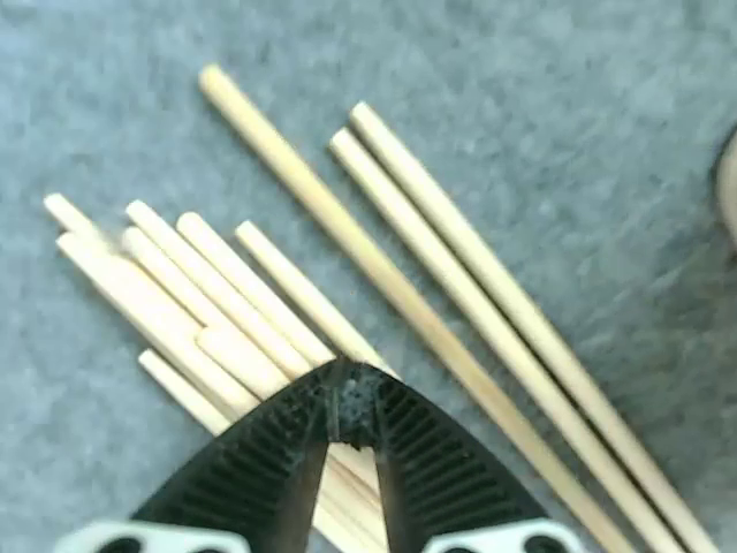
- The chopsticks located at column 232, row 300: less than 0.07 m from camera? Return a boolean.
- false
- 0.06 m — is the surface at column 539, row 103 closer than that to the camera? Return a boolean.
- false
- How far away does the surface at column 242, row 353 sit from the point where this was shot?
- 0.117 m
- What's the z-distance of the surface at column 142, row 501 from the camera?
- 0.128 m
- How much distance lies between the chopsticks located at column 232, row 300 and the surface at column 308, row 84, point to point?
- 0.048 m
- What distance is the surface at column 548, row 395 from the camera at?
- 0.117 m
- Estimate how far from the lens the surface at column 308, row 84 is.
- 0.102 m
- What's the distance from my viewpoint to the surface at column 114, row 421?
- 0.122 m
